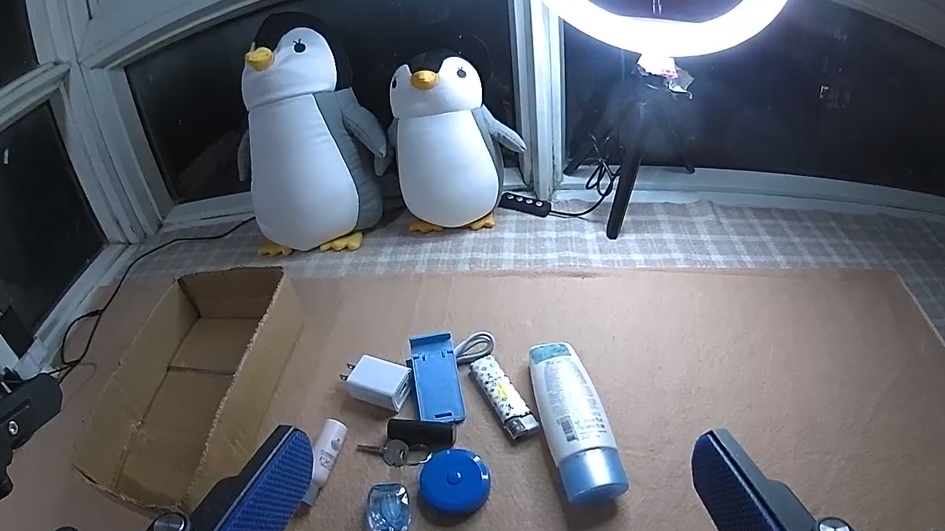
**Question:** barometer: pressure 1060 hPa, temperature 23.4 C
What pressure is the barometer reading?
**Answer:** The barometer reads 1060 hPa.

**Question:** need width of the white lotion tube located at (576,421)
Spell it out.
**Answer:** Forty-six millimetres.

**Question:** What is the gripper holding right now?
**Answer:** Nothing, it's open

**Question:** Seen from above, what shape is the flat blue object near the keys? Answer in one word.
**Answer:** Round

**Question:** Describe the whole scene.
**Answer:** A sheet of cardboard holds an empty open box and a group of small items, including a white plug, a key and a pale blue bottle. Behind it, two plush penguins and a lit ring light on a tripod stand on a checked cloth. The windows at the back are dark.

